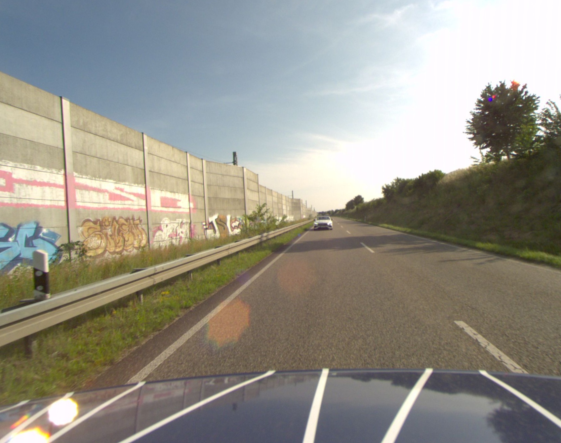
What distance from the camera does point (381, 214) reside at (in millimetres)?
54887

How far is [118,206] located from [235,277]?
1020cm

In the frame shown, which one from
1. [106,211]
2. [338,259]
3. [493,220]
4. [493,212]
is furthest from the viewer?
[493,212]

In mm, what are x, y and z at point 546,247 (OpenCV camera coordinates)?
(10513, 1041, 10633)

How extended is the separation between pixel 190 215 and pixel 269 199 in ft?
88.8

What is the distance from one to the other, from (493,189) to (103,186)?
81.2 ft

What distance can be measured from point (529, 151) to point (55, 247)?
1063 inches

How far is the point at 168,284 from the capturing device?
6.24 metres

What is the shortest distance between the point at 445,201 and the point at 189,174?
76.6ft

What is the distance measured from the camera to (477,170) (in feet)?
93.1

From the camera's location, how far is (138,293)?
5338 millimetres

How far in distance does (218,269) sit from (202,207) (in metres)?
15.9

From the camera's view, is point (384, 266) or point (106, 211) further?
point (106, 211)

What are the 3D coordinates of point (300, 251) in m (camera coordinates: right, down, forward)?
(1.05, 1.38, 14.00)

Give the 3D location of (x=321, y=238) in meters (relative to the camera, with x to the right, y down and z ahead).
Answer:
(2.97, 1.16, 20.49)

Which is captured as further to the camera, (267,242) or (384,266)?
(267,242)

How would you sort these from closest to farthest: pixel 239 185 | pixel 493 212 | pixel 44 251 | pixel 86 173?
pixel 44 251 → pixel 86 173 → pixel 493 212 → pixel 239 185

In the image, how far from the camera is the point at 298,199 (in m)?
78.3

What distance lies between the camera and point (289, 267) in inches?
390

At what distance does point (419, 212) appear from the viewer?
106 ft

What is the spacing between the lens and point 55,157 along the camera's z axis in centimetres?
1287

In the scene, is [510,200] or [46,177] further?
[510,200]

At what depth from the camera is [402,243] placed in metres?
15.2
